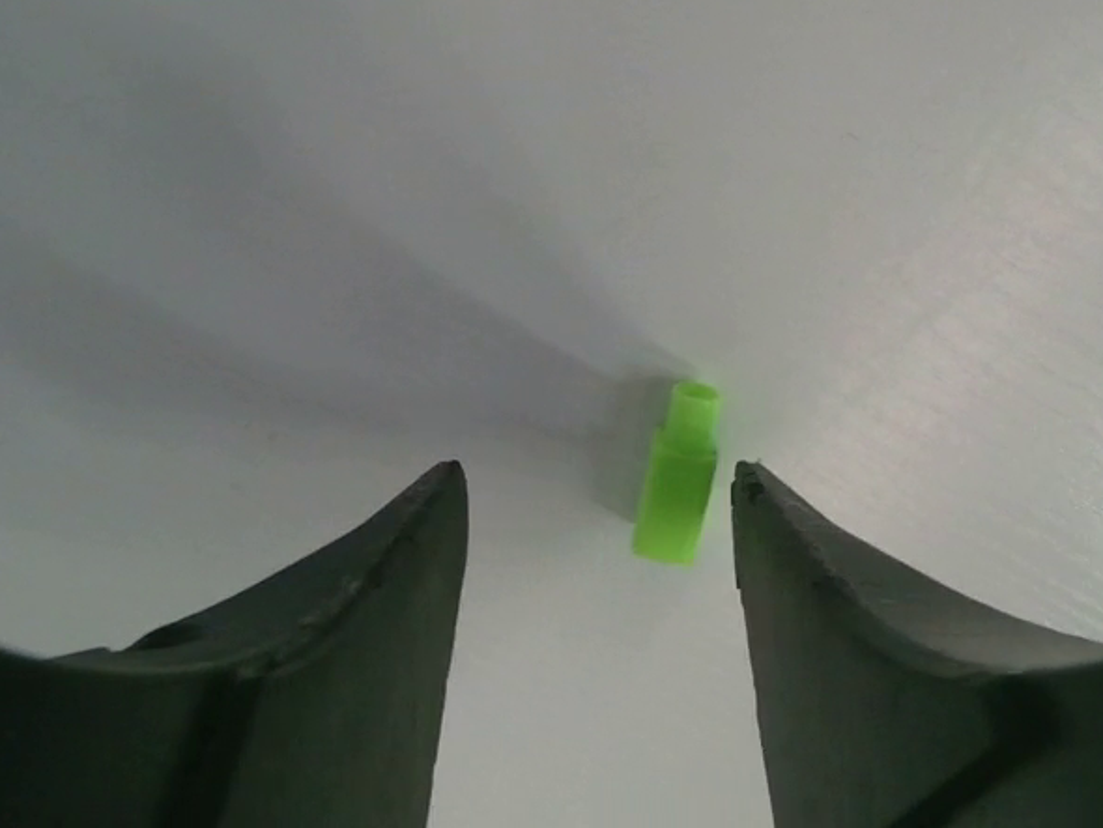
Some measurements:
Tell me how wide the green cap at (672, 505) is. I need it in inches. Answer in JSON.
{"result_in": 0.5}

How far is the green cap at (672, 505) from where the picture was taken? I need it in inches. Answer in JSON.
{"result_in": 6.0}

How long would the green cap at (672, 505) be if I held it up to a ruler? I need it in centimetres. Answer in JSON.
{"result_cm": 3.5}

